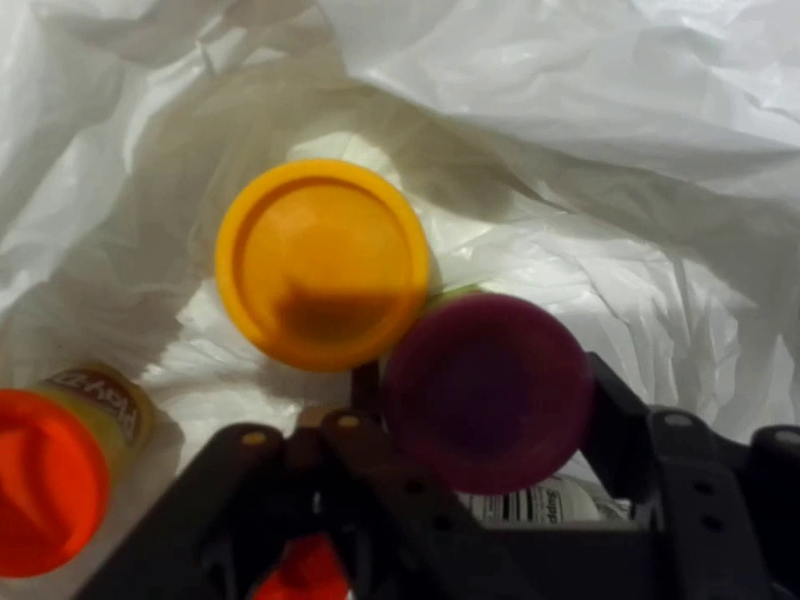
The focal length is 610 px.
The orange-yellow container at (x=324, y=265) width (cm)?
5.0

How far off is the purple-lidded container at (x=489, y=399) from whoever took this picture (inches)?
5.8

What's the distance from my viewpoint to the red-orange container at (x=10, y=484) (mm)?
164

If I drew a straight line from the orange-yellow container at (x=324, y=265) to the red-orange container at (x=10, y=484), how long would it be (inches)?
4.1

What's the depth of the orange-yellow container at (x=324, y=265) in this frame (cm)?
14.5

